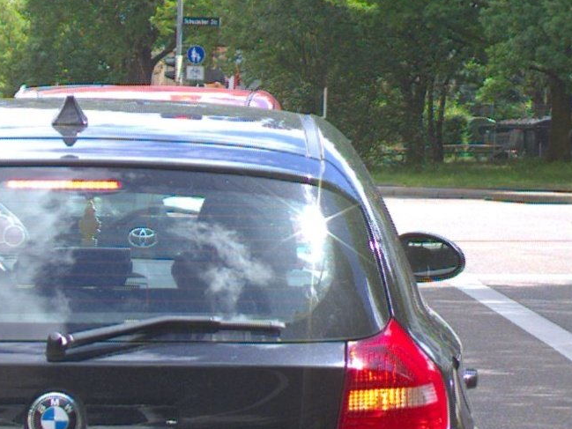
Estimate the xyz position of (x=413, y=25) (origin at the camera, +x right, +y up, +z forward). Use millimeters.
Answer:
(2870, 4210, 67656)

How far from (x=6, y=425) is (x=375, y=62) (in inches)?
2486

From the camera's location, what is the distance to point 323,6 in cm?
7018

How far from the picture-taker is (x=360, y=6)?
67001 millimetres

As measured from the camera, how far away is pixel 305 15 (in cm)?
6918

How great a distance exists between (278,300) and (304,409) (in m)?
0.56

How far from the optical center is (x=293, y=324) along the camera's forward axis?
19.0 feet

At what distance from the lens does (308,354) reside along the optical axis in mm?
5539

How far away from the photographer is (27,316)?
5885 millimetres

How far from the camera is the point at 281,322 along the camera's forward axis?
5.91 m

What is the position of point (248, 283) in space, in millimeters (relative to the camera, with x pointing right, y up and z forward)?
(-74, -132, 5881)

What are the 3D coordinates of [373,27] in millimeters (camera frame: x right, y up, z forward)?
(1996, 4220, 68680)

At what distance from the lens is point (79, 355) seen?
5.39 metres

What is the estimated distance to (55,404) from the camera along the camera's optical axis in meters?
5.34
